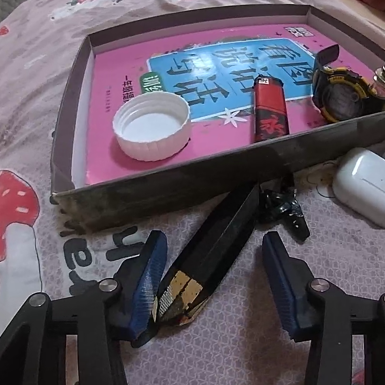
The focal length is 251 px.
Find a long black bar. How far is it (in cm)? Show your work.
Location: (216, 239)
Opposite edges: (189, 241), (229, 269)
Size in pixels = √((229 - 189)² + (269 - 241)²) = 49 px
Real size ≈ 2.3 cm
Depth = focal length × real size / size in pixels = 251 × 2.3 / 49 = 11.8 cm
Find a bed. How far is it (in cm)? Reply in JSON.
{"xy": [18, 65], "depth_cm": 25.0}
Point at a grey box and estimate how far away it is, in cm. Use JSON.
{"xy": [180, 178], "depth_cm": 11.6}
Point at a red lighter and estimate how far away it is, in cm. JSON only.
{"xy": [270, 109], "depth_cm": 16.0}
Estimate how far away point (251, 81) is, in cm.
19.9
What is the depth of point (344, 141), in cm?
14.2
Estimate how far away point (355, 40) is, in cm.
23.4
